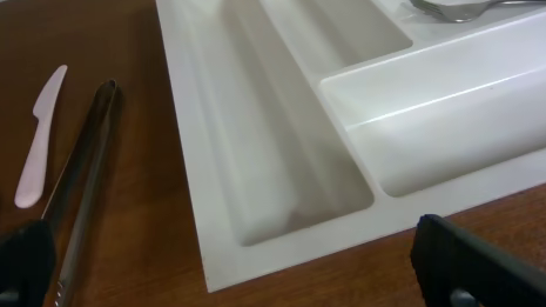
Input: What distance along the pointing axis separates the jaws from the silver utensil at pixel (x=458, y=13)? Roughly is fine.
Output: 0.28 m
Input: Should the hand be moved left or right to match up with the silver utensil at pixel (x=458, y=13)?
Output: right
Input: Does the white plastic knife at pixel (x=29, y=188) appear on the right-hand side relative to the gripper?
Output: no
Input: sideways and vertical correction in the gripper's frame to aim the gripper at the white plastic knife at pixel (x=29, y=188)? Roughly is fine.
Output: 0.16 m left and 0.12 m down
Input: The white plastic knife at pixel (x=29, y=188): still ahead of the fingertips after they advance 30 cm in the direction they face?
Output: no
